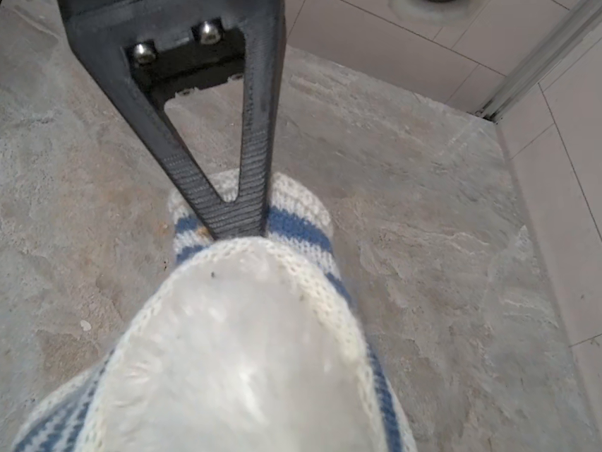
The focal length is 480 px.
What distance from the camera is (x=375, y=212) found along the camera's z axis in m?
0.583

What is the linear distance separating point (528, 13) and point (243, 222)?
750 mm

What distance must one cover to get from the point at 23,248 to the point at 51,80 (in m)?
0.178

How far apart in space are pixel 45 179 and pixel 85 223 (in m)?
0.052

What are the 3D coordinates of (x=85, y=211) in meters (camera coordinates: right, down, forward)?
(-0.193, -0.011, 0.419)

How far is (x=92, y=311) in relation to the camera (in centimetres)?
37.8

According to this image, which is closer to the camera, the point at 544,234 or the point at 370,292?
the point at 370,292

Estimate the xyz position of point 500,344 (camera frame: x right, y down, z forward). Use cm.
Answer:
(23.5, 13.5, 56.8)

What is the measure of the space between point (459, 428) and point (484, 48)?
56.3cm

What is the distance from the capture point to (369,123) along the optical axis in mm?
667

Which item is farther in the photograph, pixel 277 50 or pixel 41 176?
pixel 41 176

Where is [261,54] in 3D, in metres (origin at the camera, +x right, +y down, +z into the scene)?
(-0.013, -0.048, 0.148)

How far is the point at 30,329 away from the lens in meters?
0.352

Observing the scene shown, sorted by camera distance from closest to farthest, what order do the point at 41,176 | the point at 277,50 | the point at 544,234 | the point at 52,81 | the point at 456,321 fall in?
the point at 277,50
the point at 41,176
the point at 52,81
the point at 456,321
the point at 544,234

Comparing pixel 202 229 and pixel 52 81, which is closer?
pixel 202 229

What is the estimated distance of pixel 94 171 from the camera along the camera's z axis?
0.443 metres

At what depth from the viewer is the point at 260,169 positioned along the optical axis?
153mm

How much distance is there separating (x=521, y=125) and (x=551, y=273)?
0.247 m

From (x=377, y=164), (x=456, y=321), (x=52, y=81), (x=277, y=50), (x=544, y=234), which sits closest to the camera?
(x=277, y=50)

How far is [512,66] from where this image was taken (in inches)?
31.96

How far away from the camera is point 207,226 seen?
0.507 ft

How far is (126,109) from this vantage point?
0.484ft

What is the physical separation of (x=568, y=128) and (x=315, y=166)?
0.419 metres
